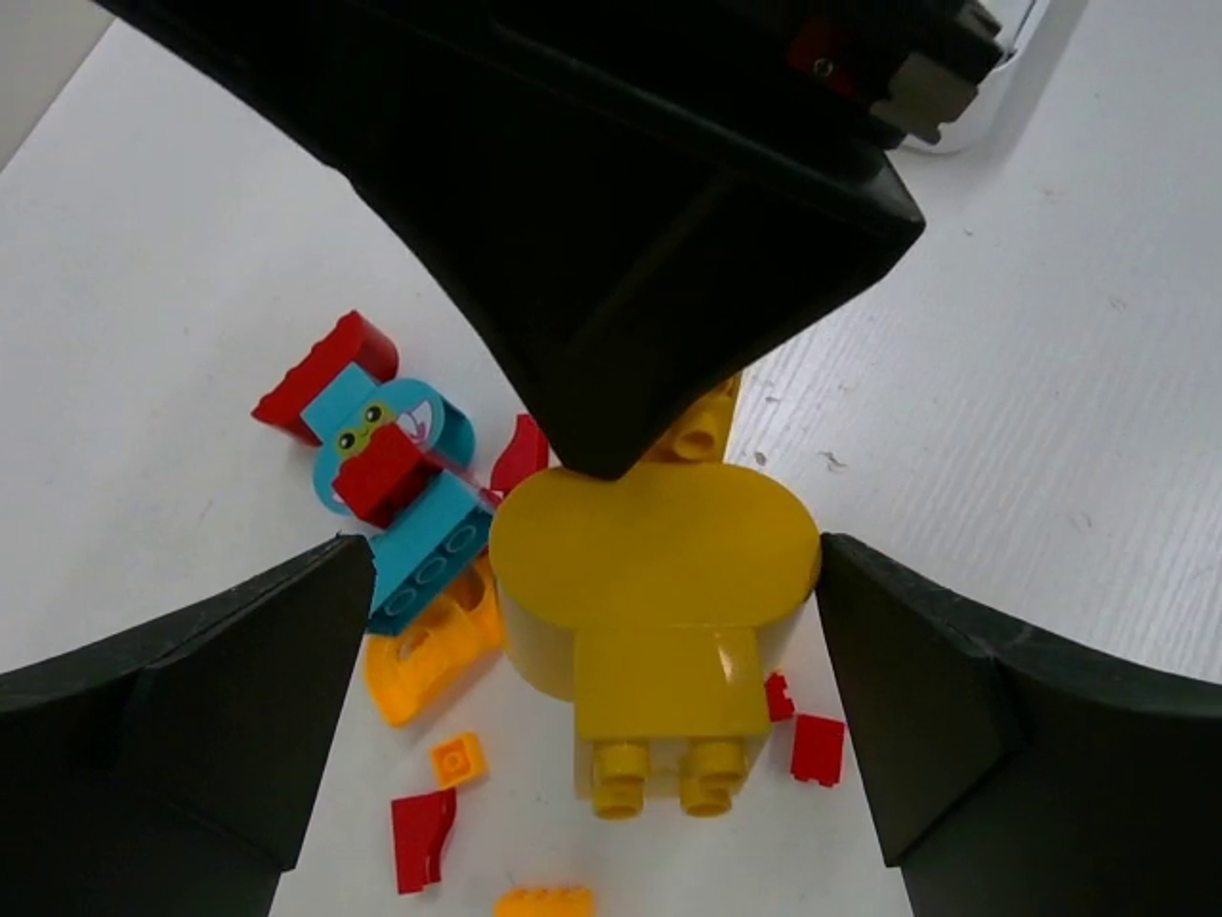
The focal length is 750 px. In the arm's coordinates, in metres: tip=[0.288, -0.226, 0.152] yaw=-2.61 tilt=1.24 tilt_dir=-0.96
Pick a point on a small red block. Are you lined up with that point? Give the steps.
Small red block: at (783, 688)
Where the gripper would land if lowered straight down: (587, 550)
Error right in the picture ~ 0.032 m
Error up in the picture ~ -0.021 m
Picture right, in the arm's axes = (cos(yaw), sin(yaw)) = (cos(-2.61), sin(-2.61)) = (-0.862, -0.507)
Picture up, in the arm's axes = (-sin(yaw), cos(yaw)) = (0.507, -0.862)
Move = error right * picture right + error up * picture up = 0.032 * (-0.862, -0.507) + (-0.021) * (0.507, -0.862) = (-0.038, 0.002) m
Goal = tip + move = (0.288, -0.226) + (-0.038, 0.002) = (0.250, -0.224) m
Length of the move = sqrt((-0.038)**2 + 0.002**2) = 0.038 m
Lined up (within 0.02 m)? 0.038 >= 0.02, so no
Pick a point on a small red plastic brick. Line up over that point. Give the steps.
Small red plastic brick: at (816, 763)
Where the gripper would land if lowered straight down: (587, 550)
Error right in the picture ~ 0.041 m
Error up in the picture ~ -0.045 m
Picture right, in the arm's axes = (cos(yaw), sin(yaw)) = (cos(-2.61), sin(-2.61)) = (-0.862, -0.507)
Picture up, in the arm's axes = (-sin(yaw), cos(yaw)) = (0.507, -0.862)
Move = error right * picture right + error up * picture up = 0.041 * (-0.862, -0.507) + (-0.045) * (0.507, -0.862) = (-0.058, 0.018) m
Goal = tip + move = (0.288, -0.226) + (-0.058, 0.018) = (0.230, -0.208) m
Length of the move = sqrt((-0.058)**2 + 0.018**2) = 0.061 m
Lined up already (within 0.02 m)? 0.061 >= 0.02, so no
